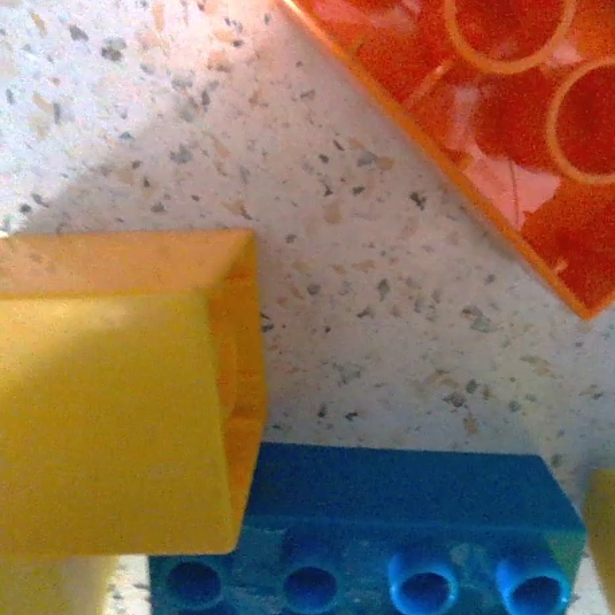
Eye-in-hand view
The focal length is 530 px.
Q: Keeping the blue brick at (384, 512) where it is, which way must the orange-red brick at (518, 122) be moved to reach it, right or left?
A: Left.
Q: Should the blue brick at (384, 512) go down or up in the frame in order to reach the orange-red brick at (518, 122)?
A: Up.
